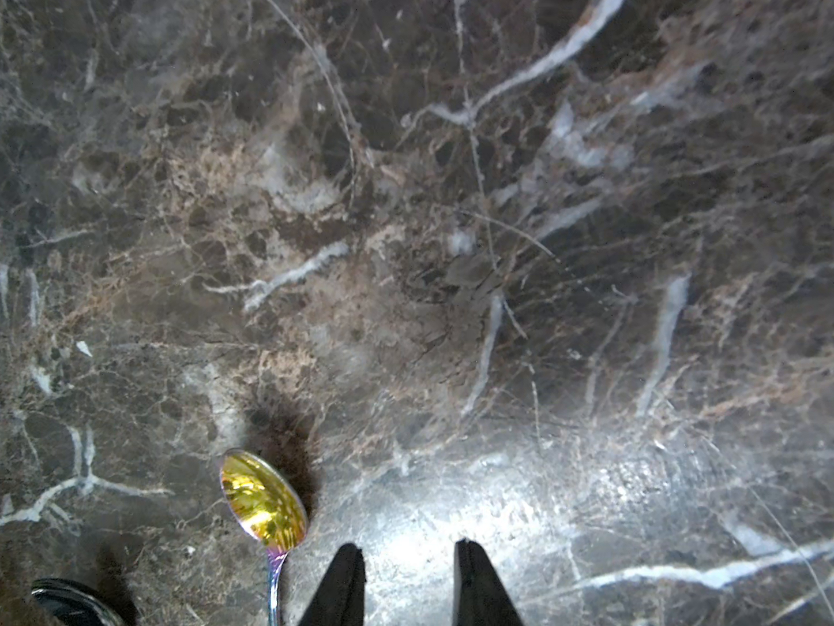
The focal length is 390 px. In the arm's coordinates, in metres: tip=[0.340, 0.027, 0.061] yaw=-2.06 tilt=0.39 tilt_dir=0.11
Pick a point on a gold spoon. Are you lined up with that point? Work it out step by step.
Gold spoon: at (266, 505)
Going straight down, the gripper lands at: (438, 461)
Gap right in the image ≈ -0.064 m
Gap up in the image ≈ -0.017 m
Image right, in the arm's axes = (cos(yaw), sin(yaw)) = (cos(-2.06), sin(-2.06)) = (-0.470, -0.883)
Image up, in the arm's axes = (-sin(yaw), cos(yaw)) = (0.883, -0.470)
Move = gap right * image right + gap up * image up = -0.064 * (-0.470, -0.883) + (-0.017) * (0.883, -0.470) = (0.015, 0.065) m
Target = tip + move = (0.340, 0.027) + (0.015, 0.065) = (0.355, 0.092) m
Distance to move = sqrt(0.015^2 + 0.065^2) = 0.067 m
Lined up (within 0.02 m)? 0.067 >= 0.02, so no
